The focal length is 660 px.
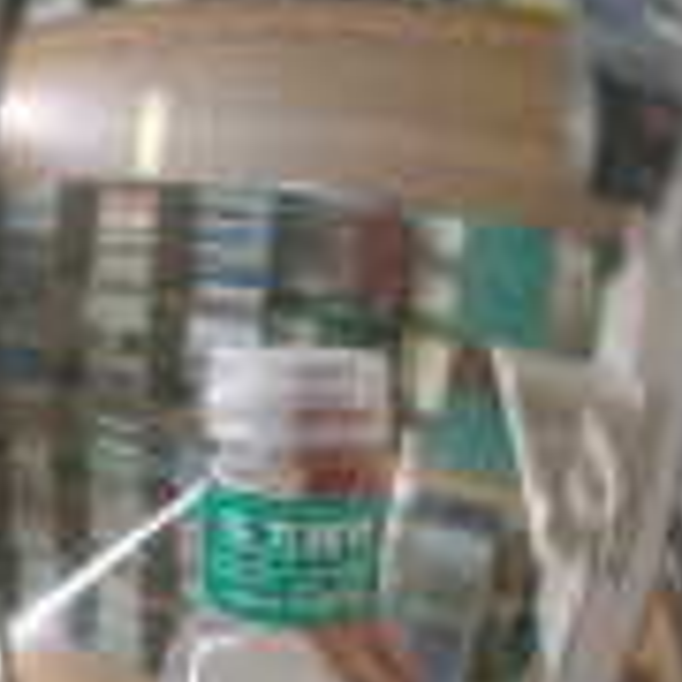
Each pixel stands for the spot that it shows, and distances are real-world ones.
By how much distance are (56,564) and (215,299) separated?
1.570 meters

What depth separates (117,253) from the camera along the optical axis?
2546mm

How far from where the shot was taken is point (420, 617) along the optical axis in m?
2.415

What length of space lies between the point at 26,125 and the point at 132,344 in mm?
1133

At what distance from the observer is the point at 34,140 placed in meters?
2.586

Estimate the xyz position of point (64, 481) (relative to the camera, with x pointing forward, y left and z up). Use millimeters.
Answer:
(2769, 1250, -604)

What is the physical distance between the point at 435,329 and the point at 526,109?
830 millimetres

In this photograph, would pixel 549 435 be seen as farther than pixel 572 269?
No

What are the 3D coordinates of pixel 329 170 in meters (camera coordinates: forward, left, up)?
(2.279, 0.031, 0.604)

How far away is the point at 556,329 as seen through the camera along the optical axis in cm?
215.7

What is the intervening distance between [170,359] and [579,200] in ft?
5.324

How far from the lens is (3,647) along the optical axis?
10.041ft

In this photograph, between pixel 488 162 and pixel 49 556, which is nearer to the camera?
pixel 488 162

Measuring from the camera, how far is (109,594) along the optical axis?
280.4 cm

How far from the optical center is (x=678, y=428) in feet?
2.282

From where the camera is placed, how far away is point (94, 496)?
2737 millimetres

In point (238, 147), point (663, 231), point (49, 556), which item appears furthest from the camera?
point (49, 556)

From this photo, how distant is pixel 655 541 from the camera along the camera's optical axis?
2.271 ft

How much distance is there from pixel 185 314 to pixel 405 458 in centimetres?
99.0

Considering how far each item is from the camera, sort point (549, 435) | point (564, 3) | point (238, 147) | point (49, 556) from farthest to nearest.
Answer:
point (49, 556), point (238, 147), point (564, 3), point (549, 435)

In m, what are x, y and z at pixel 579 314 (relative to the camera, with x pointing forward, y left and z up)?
(2.131, -0.799, 0.113)

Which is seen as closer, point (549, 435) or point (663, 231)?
point (549, 435)

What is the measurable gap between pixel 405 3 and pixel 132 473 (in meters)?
2.158
